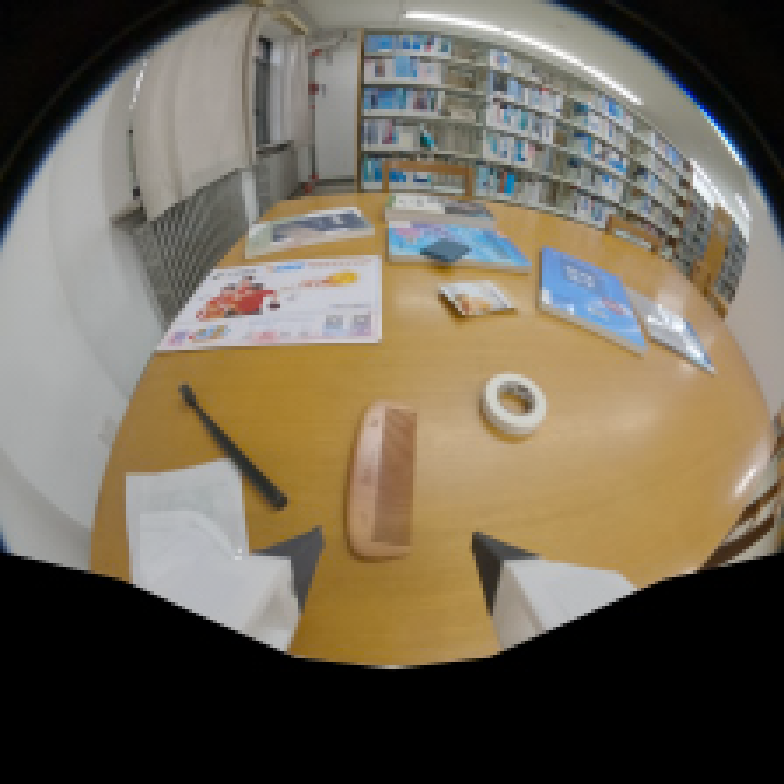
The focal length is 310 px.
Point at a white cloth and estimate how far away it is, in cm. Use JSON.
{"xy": [197, 544], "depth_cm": 18.5}
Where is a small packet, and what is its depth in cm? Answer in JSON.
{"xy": [474, 299], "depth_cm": 39.3}
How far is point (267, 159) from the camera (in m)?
2.14
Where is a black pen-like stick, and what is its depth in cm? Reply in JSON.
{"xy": [232, 449], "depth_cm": 24.2}
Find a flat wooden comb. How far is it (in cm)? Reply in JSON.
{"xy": [379, 477], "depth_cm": 23.6}
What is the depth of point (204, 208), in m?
1.31
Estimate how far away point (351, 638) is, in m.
0.16
